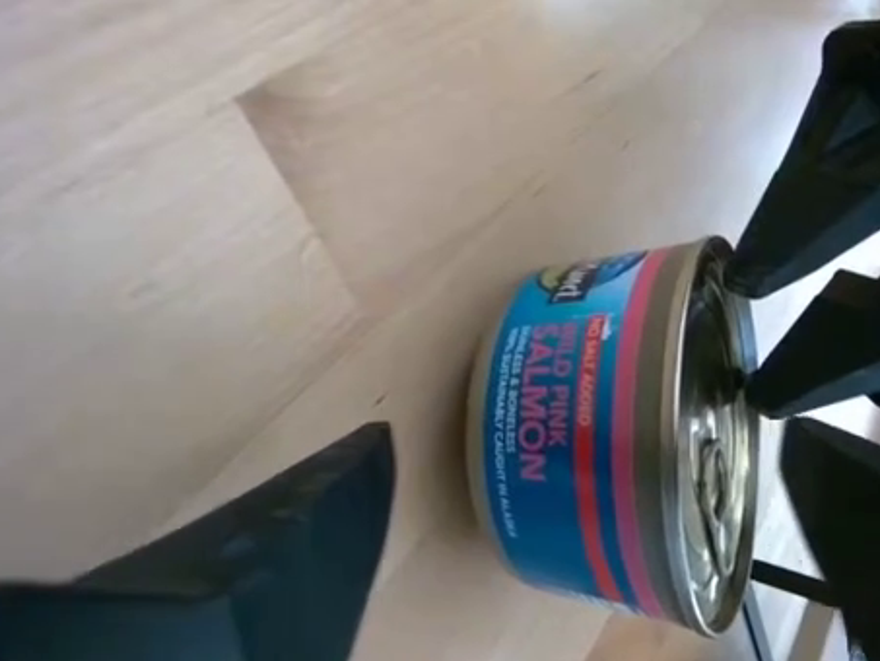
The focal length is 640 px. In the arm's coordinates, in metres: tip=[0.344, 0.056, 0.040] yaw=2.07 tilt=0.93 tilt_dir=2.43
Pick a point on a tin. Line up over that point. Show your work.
Tin: at (610, 432)
Where the gripper would land: (409, 427)
Gap right in the image ≈ 0.009 m
Gap up in the image ≈ 0.004 m
Image right, in the arm's axes = (cos(yaw), sin(yaw)) = (cos(2.07), sin(2.07)) = (-0.479, 0.878)
Image up, in the arm's axes = (-sin(yaw), cos(yaw)) = (-0.878, -0.479)
Move = gap right · image right + gap up · image up = 0.009 · (-0.479, 0.878) + 0.004 · (-0.878, -0.479) = (-0.008, 0.006) m
Target = tip + move = (0.344, 0.056) + (-0.008, 0.006) = (0.336, 0.062) m
Length of the move = √((-0.008)² + 0.006²) = 0.010 m
Lined up already (within 0.02 m)? 0.010 < 0.02, so yes
